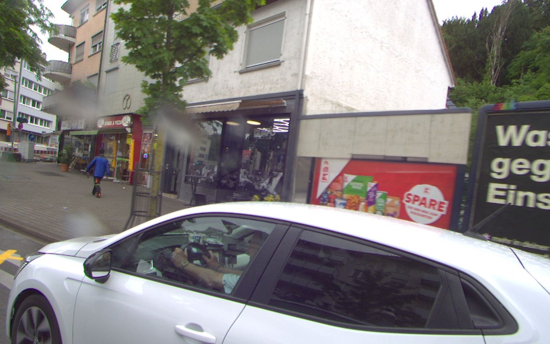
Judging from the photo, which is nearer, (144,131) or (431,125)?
(431,125)

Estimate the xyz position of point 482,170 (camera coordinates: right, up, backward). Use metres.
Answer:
(3.71, 0.02, -6.52)

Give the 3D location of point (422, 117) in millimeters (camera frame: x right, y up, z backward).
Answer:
(2992, 1064, -7403)

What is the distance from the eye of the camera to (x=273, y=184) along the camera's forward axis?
35.1 feet

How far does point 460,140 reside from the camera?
22.5ft

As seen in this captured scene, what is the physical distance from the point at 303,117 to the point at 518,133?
17.1 feet

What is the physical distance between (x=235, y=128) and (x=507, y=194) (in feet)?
38.5

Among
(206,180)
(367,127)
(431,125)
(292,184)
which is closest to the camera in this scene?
(431,125)

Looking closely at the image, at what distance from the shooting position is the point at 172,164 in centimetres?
1565

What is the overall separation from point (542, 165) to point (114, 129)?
64.7ft

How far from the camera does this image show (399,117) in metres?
7.75

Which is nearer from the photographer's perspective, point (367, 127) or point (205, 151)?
point (367, 127)

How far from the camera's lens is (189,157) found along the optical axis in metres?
14.2

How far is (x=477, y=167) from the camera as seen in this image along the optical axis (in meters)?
6.49

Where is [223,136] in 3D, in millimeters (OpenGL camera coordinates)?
(-1874, 1211, -12718)

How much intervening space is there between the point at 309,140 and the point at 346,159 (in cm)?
188

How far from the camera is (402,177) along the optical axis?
7641mm

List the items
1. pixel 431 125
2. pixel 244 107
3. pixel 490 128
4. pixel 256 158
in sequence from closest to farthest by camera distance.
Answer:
1. pixel 490 128
2. pixel 431 125
3. pixel 244 107
4. pixel 256 158

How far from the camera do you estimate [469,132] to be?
669cm

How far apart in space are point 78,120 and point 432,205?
25259 millimetres

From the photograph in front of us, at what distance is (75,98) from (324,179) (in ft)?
63.0

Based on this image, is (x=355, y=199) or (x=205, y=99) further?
(x=205, y=99)

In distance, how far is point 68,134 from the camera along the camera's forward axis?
25073 millimetres
